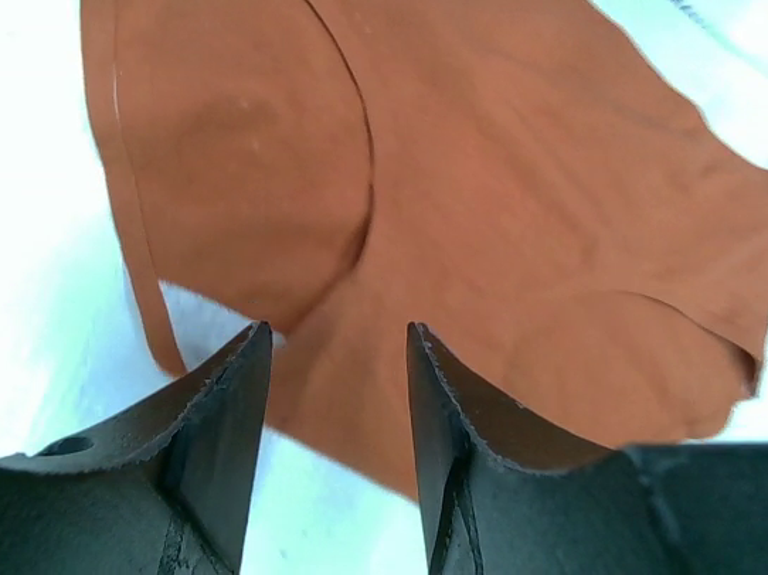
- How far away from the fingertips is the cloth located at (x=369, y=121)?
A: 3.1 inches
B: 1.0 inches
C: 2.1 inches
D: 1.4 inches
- A
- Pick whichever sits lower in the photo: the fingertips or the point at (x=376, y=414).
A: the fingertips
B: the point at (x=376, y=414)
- B
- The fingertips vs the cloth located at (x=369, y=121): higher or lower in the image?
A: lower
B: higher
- A
